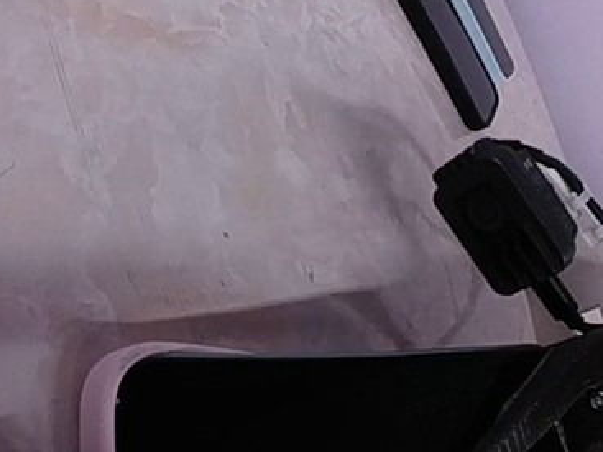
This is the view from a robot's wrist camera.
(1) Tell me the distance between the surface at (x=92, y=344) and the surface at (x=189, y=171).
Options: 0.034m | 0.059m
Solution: 0.059m
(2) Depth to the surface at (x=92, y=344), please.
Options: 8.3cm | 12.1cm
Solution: 12.1cm
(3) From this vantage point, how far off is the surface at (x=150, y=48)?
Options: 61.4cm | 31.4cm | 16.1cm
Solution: 16.1cm
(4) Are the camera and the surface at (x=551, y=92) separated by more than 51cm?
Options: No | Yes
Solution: Yes
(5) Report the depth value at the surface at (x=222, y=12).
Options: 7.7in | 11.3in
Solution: 7.7in
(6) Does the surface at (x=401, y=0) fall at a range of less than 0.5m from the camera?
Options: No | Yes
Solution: Yes
